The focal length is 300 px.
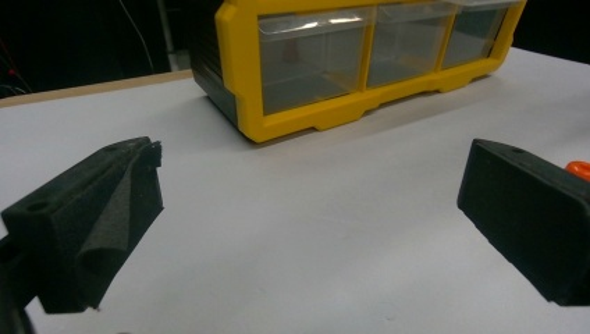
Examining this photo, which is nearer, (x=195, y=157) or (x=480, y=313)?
(x=480, y=313)

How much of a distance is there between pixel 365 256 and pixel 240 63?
158 millimetres

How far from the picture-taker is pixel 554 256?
0.063m

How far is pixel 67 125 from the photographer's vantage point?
12.10 inches

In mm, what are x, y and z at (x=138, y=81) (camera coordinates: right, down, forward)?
(-214, -118, 411)

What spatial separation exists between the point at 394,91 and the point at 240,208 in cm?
22.3

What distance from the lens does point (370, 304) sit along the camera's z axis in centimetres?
15.8

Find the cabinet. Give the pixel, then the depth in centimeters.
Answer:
[362,63], 29.7 centimeters

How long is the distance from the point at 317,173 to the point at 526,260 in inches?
7.19

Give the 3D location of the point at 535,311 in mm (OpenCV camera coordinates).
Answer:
(124, 75, 155)

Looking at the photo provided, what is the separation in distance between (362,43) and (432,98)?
14.4cm

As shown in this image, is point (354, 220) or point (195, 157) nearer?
point (354, 220)

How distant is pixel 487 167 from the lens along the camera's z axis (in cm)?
8.1

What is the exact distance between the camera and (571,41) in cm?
81.9

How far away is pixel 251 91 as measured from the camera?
0.780ft

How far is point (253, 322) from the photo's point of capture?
14.9 centimetres

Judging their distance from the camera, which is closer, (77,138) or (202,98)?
(77,138)

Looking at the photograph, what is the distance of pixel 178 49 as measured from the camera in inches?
50.13
